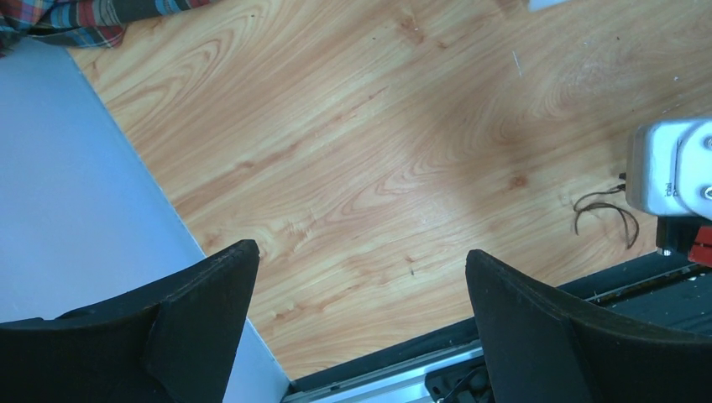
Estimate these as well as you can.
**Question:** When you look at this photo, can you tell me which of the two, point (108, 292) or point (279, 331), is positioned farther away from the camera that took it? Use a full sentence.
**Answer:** Out of point (108, 292) and point (279, 331), the one further from the camera is point (279, 331).

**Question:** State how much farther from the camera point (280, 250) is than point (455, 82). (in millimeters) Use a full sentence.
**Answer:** How much farther point (280, 250) is than point (455, 82) from the camera: 85 mm.

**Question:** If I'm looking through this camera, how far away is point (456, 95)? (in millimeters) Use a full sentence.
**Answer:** In camera coordinates, point (456, 95) has a depth of 325 mm.

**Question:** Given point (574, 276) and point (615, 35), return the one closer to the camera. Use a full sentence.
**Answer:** For point (574, 276) versus point (615, 35), closer to the camera is point (615, 35).

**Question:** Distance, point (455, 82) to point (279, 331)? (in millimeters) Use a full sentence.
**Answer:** The actual distance between point (455, 82) and point (279, 331) is close to 343 mm.

